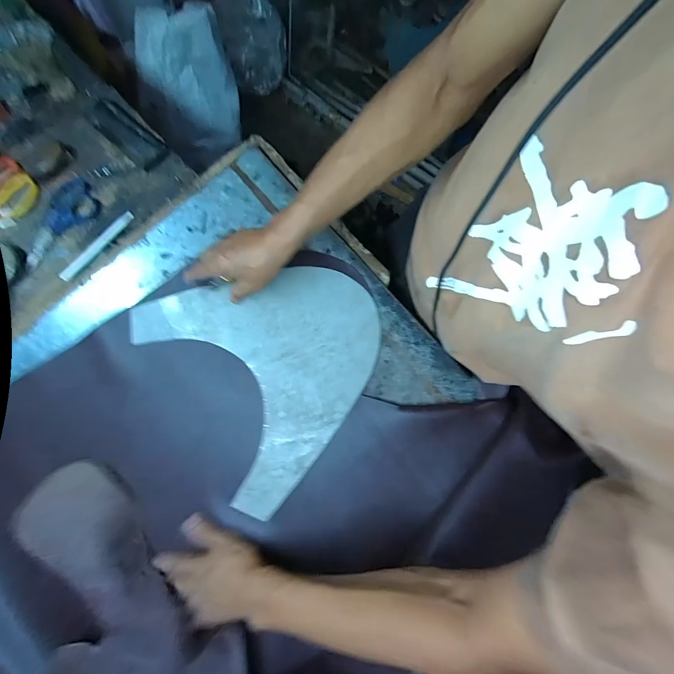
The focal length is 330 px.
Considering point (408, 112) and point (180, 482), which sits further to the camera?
point (180, 482)

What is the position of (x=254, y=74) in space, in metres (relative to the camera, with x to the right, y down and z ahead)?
(-0.336, -1.069, 1.327)

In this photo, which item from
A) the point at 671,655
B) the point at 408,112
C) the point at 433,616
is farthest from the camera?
the point at 408,112

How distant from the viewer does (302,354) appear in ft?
1.56

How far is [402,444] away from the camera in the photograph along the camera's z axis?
453 mm

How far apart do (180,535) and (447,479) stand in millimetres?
360

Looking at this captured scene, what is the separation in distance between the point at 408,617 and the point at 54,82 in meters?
0.93

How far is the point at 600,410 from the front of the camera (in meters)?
0.24

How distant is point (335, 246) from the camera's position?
496mm

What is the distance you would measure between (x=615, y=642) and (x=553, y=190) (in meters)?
0.27

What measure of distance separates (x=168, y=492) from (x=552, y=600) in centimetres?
43.6

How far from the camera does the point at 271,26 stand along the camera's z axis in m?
1.26

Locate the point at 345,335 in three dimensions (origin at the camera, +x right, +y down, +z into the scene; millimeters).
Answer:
(13, -3, 484)

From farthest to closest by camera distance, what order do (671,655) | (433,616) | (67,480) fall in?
1. (67,480)
2. (433,616)
3. (671,655)

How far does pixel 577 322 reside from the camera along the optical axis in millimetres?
208

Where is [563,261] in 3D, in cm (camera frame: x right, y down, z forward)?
(14.8, -5.0, 21.3)

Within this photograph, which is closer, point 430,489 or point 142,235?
point 430,489

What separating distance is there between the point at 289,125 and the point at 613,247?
1636 mm

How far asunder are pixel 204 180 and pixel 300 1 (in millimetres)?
1376

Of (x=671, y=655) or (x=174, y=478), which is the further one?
(x=174, y=478)

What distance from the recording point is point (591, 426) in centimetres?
24.9

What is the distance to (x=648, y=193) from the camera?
156 millimetres

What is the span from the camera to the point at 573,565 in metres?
0.20
